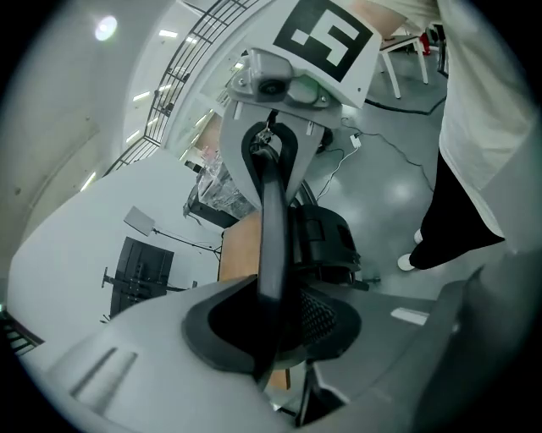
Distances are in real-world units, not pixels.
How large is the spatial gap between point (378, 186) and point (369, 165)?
0.881ft

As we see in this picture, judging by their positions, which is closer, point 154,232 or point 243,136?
point 243,136

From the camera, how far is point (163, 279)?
1227 millimetres

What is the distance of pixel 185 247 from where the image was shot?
5.572ft

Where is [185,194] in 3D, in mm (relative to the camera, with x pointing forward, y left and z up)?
(2155, 1639, 364)

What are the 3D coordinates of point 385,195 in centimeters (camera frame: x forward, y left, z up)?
(88.4, -99.8, 15.1)

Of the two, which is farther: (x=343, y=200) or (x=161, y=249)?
(x=161, y=249)

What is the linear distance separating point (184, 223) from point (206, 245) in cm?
51.4

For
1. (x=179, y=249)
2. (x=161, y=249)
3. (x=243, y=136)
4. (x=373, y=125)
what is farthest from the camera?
(x=179, y=249)

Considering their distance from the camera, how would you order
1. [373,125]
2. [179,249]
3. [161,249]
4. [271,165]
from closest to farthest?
1. [271,165]
2. [373,125]
3. [161,249]
4. [179,249]

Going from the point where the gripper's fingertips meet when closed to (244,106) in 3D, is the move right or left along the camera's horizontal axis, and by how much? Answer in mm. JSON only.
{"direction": "left", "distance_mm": 32}

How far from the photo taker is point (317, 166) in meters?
1.625

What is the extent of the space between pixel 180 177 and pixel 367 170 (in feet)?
10.266

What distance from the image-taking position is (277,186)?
0.113 meters

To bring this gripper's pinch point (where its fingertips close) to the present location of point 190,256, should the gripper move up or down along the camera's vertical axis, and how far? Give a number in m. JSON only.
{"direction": "down", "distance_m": 0.610}

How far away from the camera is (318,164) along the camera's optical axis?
1611mm

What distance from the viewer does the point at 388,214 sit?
0.833 metres

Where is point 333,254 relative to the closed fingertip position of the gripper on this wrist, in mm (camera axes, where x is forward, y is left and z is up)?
(0, -51, 15)

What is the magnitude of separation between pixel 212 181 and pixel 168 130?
14.455 feet

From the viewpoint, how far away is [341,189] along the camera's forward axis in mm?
1247

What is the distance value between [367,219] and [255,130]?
4.008 ft

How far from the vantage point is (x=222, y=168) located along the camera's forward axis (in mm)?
1108

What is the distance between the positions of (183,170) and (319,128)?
10.385 ft

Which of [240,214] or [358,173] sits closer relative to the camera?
[358,173]

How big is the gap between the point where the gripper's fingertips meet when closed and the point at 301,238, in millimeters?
37

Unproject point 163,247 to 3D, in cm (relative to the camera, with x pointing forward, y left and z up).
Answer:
(145.1, 150.3, -48.3)

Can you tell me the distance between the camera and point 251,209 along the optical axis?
1469 mm
